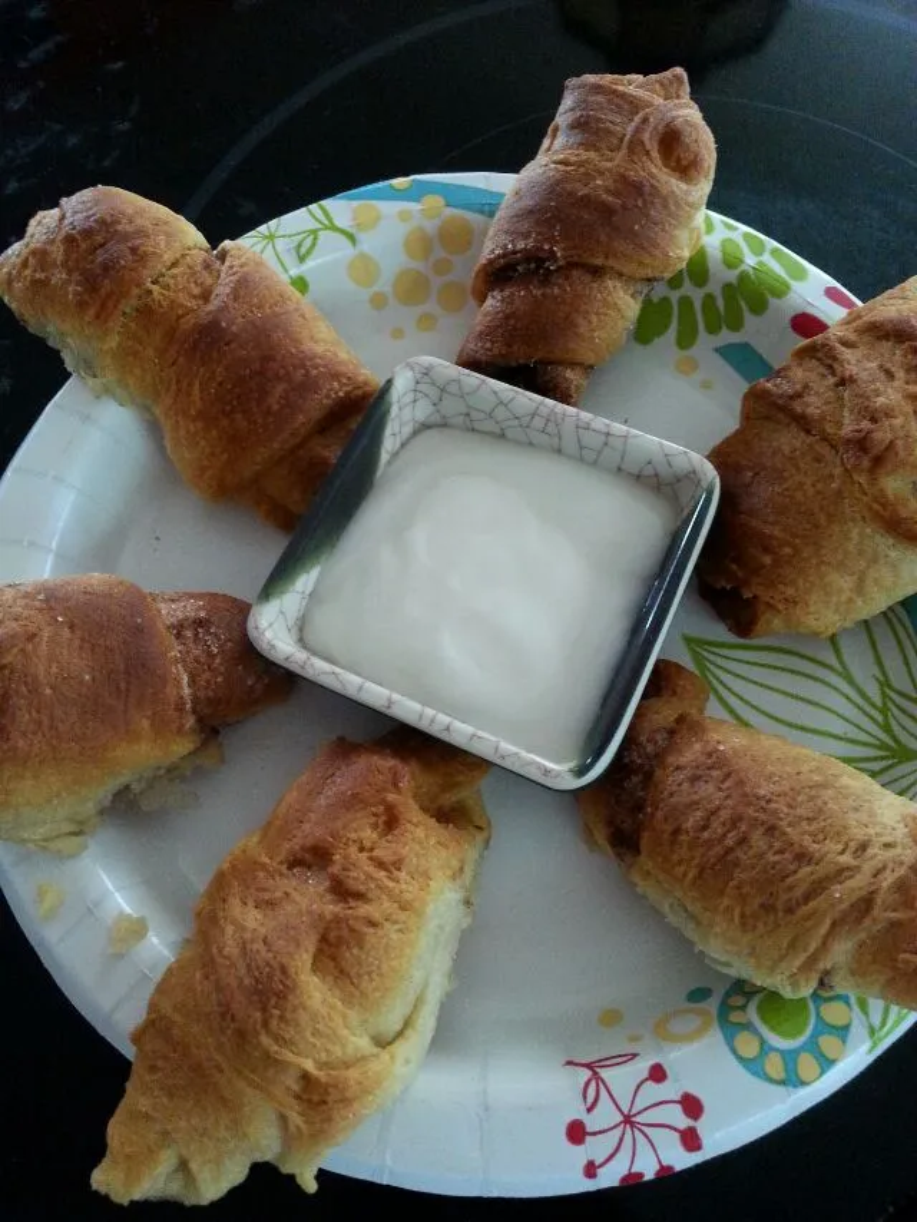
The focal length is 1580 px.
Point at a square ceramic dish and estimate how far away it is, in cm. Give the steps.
Position in the image: (519, 426)
Edge pixels: (282, 555), (704, 537)
Span in pixels = sqrt((704 - 282)^2 + (555 - 537)^2) = 422 px
True span ≈ 8.8 cm
Depth = focal length * true span / span in pixels = 1580 * 8.8 / 422 = 32.9 cm
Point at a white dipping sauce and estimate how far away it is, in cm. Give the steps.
Position in the image: (492, 585)
Edge pixels: (308, 602), (658, 568)
Span in pixels = sqrt((658 - 308)^2 + (602 - 568)^2) = 352 px
True span ≈ 7.2 cm
Depth = focal length * true span / span in pixels = 1580 * 7.2 / 352 = 32.3 cm
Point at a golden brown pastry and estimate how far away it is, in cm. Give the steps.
Position in the image: (303, 974)
Edge pixels: (148, 1198), (449, 747)
Span in pixels = sqrt((449 - 148)^2 + (1198 - 747)^2) = 542 px
True span ≈ 10.3 cm
Depth = focal length * true span / span in pixels = 1580 * 10.3 / 542 = 30.0 cm
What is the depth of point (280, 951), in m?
0.295
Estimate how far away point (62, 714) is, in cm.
31.6
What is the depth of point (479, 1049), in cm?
32.6
